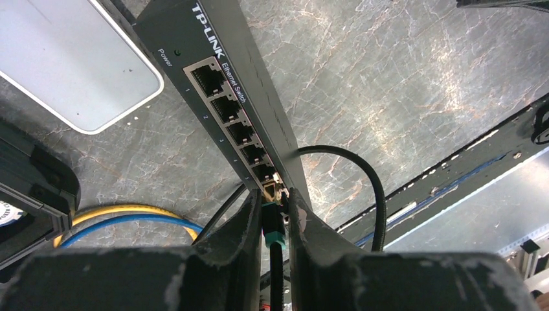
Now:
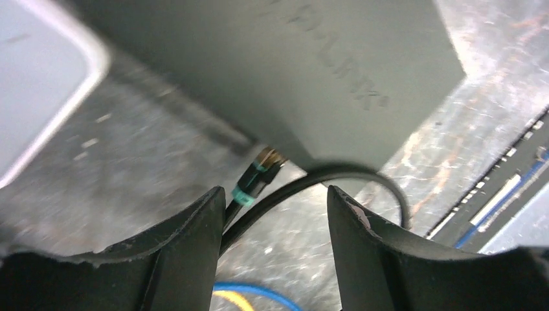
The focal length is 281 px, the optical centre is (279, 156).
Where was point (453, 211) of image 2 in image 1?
[362, 215]
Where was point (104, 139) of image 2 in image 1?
[144, 118]
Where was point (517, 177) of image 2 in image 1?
[414, 203]
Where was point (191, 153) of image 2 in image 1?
[191, 136]
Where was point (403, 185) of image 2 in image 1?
[325, 188]
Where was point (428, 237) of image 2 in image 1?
[340, 229]
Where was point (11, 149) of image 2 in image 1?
[103, 118]
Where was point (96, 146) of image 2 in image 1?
[138, 120]
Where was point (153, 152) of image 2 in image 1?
[169, 131]
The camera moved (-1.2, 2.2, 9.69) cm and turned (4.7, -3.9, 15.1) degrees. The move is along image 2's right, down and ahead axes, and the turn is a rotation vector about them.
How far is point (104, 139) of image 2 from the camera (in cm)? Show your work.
In image 1: (144, 118)
Lens distortion: small
Corrected for the turn = (144, 118) rotated by (-4.7, 3.9, -15.1) degrees = (165, 175)
Shift in x = 165 - 104 = 61 px
Pixels from centre = 165 - 279 = -114 px
Depth = (focal length * move right - pixels from centre * move ahead) / shift = (281 * (-1.2) - (-114) * 9.69) / 61 = (-337.2 - (-1104.66)) / 61 = 767.46 / 61 = 12.6 cm
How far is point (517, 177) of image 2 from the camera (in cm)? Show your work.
In image 1: (414, 203)
Lens distortion: small
Corrected for the turn = (414, 203) rotated by (-4.7, 3.9, -15.1) degrees = (451, 187)
Shift in x = 451 - 517 = -66 px
Pixels from centre = 451 - 279 = 172 px
Depth = (focal length * move right - pixels from centre * move ahead) / shift = (281 * (-1.2) - 172 * 9.69) / (-66) = (-337.2 - 1666.68) / (-66) = -2003.88 / (-66) = 30.4 cm
